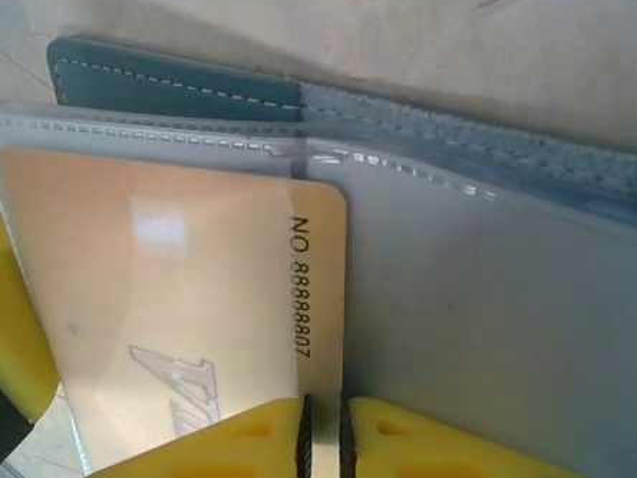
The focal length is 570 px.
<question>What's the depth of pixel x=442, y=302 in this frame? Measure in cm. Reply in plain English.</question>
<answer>Measured from the camera, pixel x=442, y=302 is 7.2 centimeters away.</answer>
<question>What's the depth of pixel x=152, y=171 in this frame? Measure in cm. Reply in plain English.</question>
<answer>Measured from the camera, pixel x=152, y=171 is 7.9 centimeters away.</answer>
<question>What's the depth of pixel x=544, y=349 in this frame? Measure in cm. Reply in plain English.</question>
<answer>Measured from the camera, pixel x=544, y=349 is 6.7 centimeters away.</answer>
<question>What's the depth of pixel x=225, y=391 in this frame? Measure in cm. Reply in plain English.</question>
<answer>Measured from the camera, pixel x=225, y=391 is 9.8 centimeters away.</answer>
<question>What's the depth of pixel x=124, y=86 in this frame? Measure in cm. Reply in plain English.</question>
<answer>Measured from the camera, pixel x=124, y=86 is 9.9 centimeters away.</answer>
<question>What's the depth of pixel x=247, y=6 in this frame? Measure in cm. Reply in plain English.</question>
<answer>Measured from the camera, pixel x=247, y=6 is 7.7 centimeters away.</answer>
